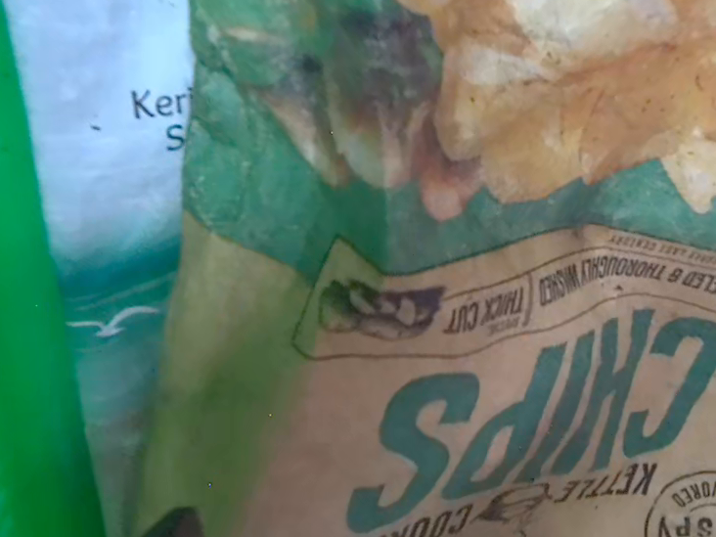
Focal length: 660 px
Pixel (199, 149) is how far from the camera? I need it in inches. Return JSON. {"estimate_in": 4.7}
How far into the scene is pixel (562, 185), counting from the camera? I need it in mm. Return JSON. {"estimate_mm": 119}
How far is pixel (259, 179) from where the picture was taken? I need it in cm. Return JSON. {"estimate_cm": 12.0}
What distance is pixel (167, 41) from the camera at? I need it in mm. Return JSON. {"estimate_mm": 128}
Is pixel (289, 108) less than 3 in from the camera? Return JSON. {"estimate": false}
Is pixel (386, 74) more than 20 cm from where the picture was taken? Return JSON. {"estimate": false}
